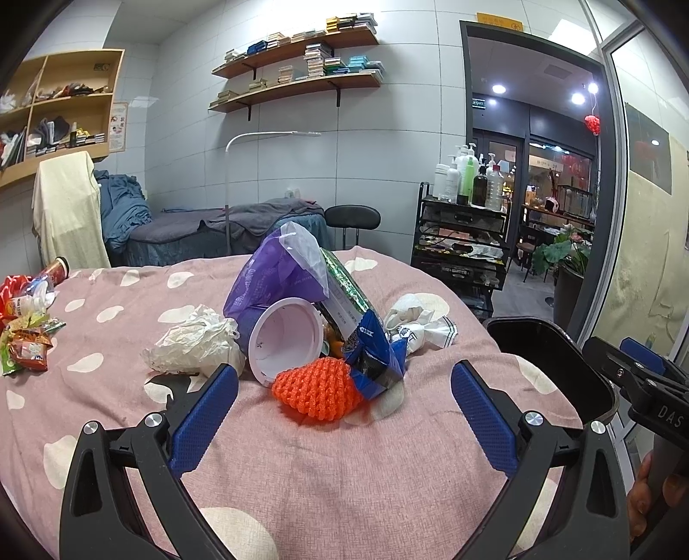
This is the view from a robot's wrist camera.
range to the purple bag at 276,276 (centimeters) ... 25
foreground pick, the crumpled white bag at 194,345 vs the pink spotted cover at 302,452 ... pink spotted cover
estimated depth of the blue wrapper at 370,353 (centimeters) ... 19
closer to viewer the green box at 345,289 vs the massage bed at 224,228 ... green box
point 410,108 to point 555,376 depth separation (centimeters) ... 78
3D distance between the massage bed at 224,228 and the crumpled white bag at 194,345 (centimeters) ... 91
